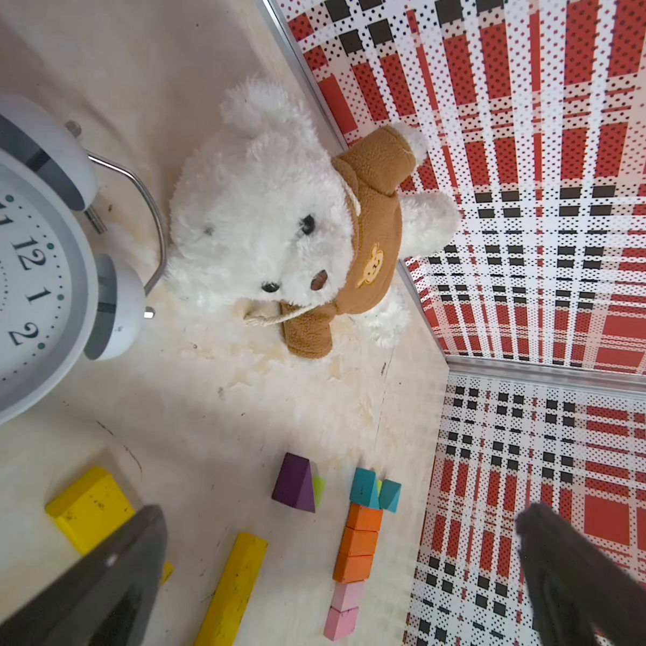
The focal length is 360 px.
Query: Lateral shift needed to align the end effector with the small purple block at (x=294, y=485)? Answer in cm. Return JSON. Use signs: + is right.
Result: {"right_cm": -4.4}
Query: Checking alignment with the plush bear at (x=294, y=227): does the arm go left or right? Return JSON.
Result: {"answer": "left"}
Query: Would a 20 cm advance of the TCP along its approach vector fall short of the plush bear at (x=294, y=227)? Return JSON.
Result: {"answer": false}
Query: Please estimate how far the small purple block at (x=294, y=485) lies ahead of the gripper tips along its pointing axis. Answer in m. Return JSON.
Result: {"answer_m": 0.178}
